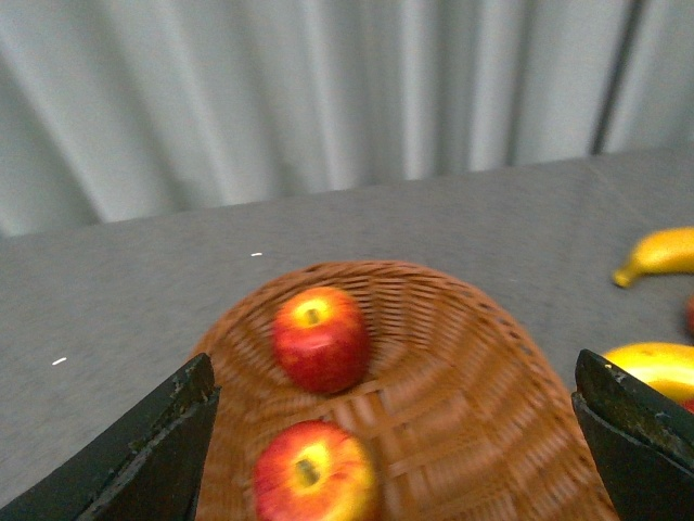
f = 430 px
> If the red-yellow apple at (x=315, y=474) were pushed straight away from the long curved yellow banana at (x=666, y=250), which way would it move from the camera's view, left or right?
Left
> Would pulling the red-yellow apple toward the long curved yellow banana mean dragging it to the right in the image?
Yes
